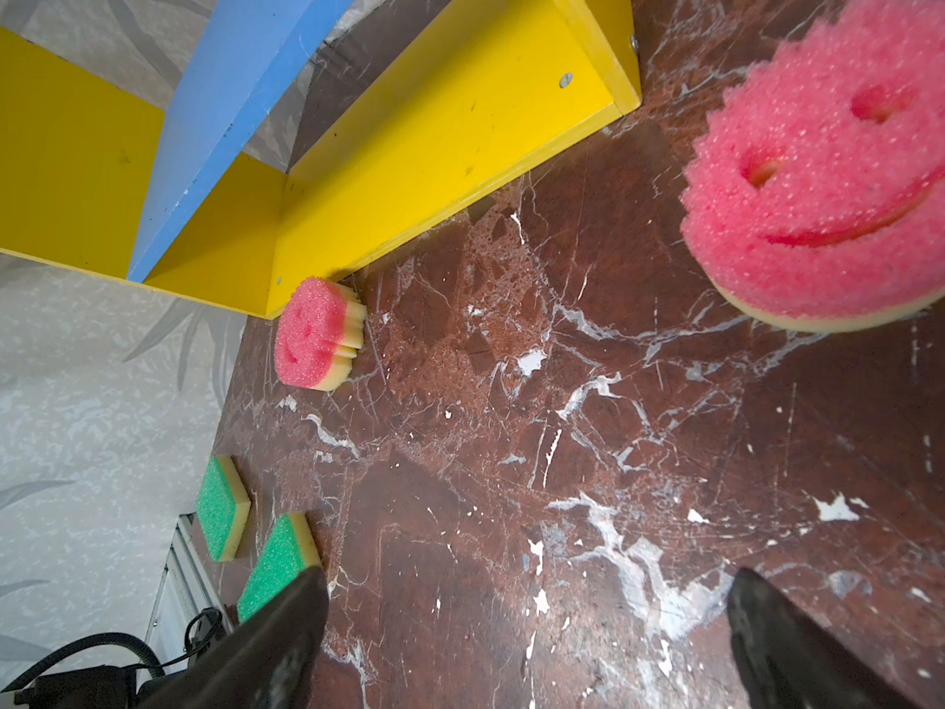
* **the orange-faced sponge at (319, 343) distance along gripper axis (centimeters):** 26.3
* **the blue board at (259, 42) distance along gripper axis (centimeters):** 20.8
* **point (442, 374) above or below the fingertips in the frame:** above
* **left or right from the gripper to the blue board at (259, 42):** left
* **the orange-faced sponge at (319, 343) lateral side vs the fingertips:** left
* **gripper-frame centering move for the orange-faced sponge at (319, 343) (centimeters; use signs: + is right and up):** [-17.7, -6.2]
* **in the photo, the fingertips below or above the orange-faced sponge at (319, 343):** below
